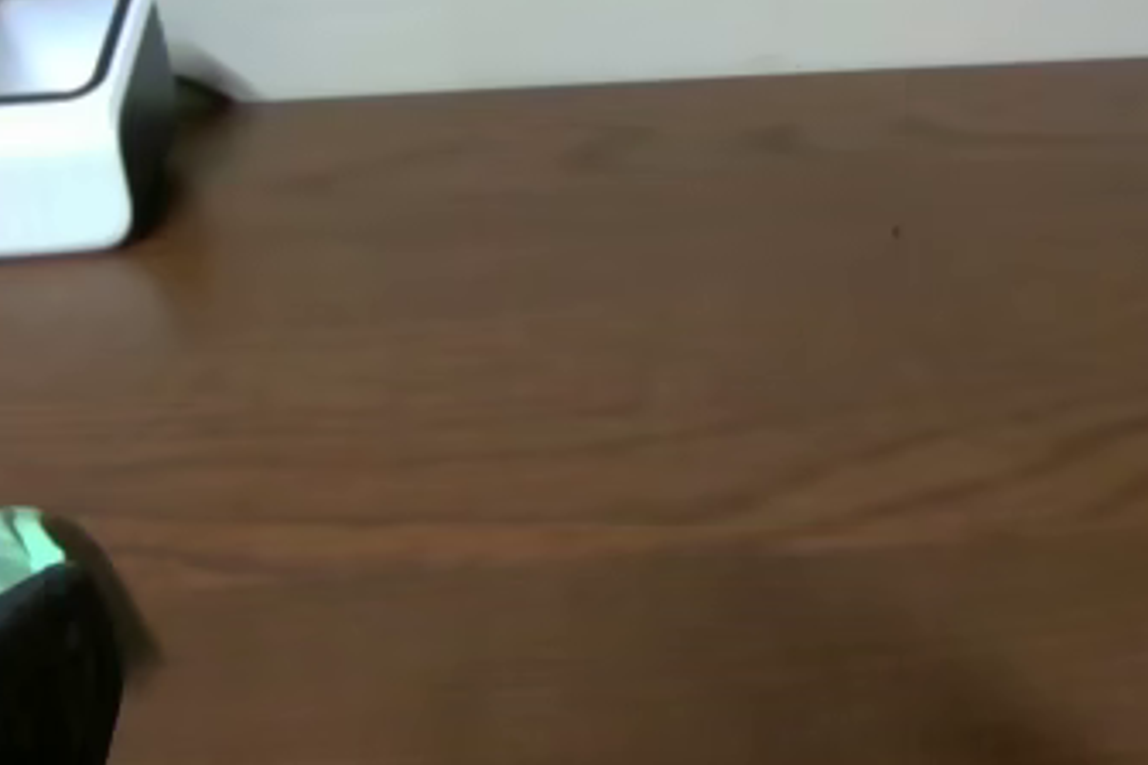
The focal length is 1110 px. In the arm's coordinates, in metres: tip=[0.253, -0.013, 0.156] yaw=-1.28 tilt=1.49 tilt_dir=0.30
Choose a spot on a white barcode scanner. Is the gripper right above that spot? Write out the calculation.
White barcode scanner: at (39, 121)
Where the gripper would land: below the picture
Error right in the picture ≈ -0.249 m
Error up in the picture ≈ 0.337 m
Picture right, in the arm's axes = (cos(yaw), sin(yaw)) = (cos(-1.28), sin(-1.28)) = (0.287, -0.958)
Picture up, in the arm's axes = (-sin(yaw), cos(yaw)) = (0.958, 0.287)
Move = error right × picture right + error up × picture up = -0.249 × (0.287, -0.958) + 0.337 × (0.958, 0.287) = (0.251, 0.335) m
Target = tip + move = (0.253, -0.013) + (0.251, 0.335) = (0.504, 0.322) m
Distance to move = √(0.251² + 0.335²) = 0.419 m
Lined up (within 0.02 m)? 0.419 ≥ 0.02, so no
